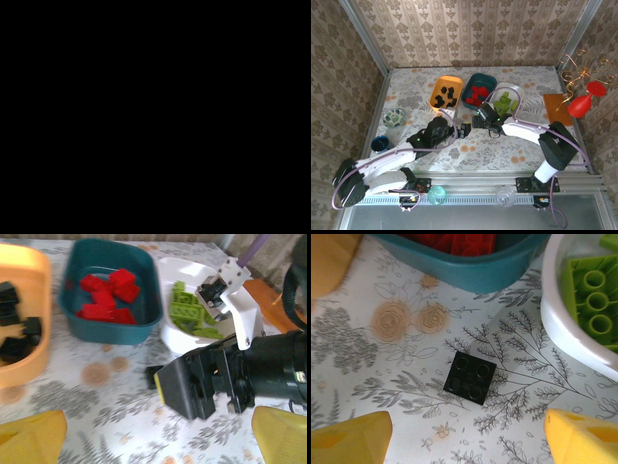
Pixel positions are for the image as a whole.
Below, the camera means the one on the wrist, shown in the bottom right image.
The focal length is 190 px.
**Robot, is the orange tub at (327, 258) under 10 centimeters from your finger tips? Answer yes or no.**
No.

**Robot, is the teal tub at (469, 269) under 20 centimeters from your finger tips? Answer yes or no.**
Yes.

